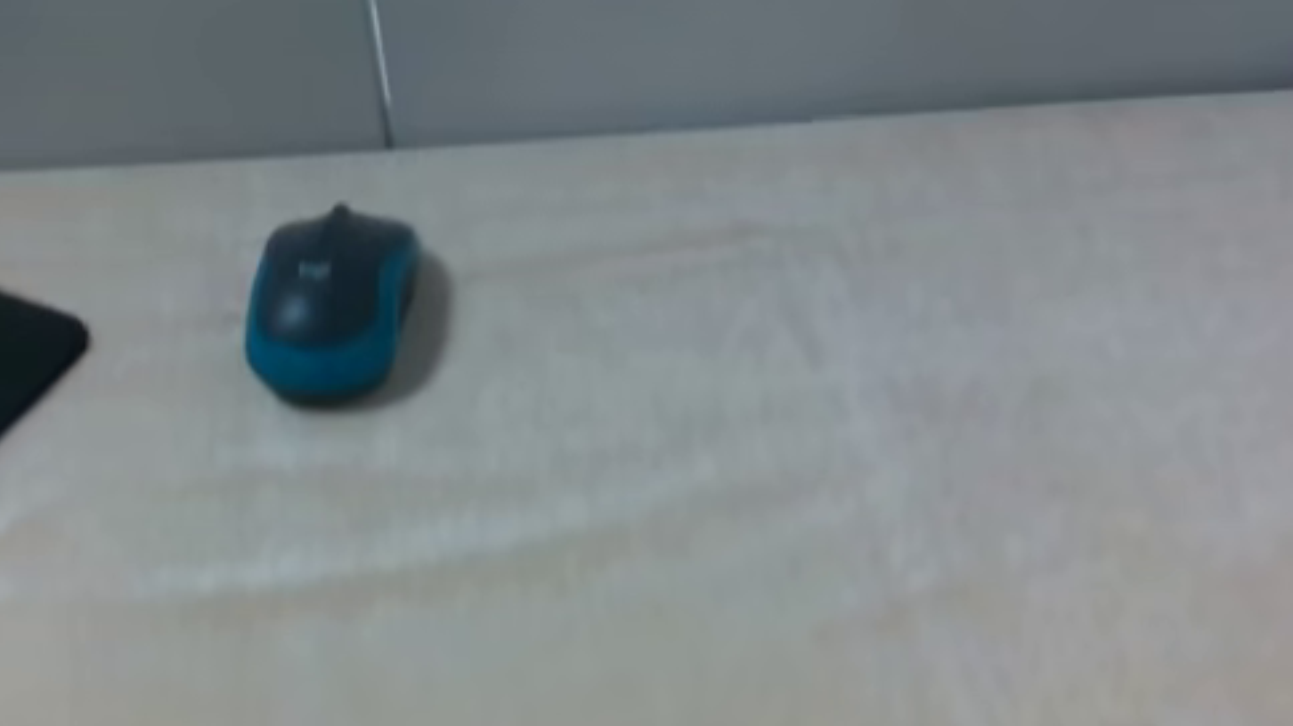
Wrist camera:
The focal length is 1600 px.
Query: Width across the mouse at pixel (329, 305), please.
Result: 0.055m.
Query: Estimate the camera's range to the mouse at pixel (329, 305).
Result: 0.550m.
